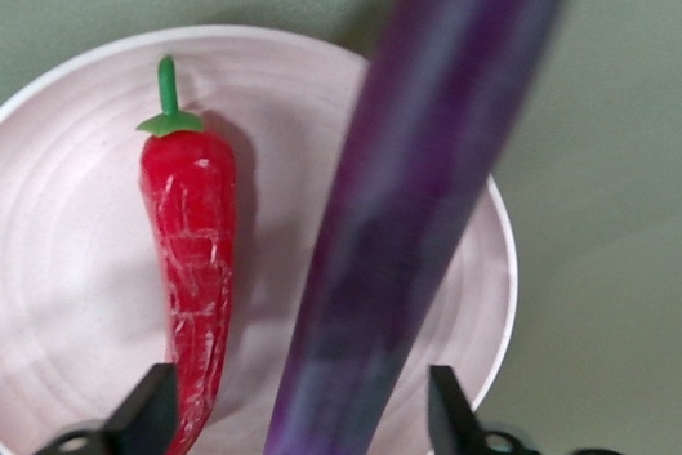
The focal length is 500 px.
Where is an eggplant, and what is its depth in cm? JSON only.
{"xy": [462, 43], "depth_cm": 14.3}
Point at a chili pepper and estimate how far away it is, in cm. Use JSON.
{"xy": [186, 163], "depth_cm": 14.9}
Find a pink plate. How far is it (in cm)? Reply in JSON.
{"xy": [43, 316], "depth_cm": 18.0}
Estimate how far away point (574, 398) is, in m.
0.229
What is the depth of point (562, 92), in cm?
18.2
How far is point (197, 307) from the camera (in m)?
0.162
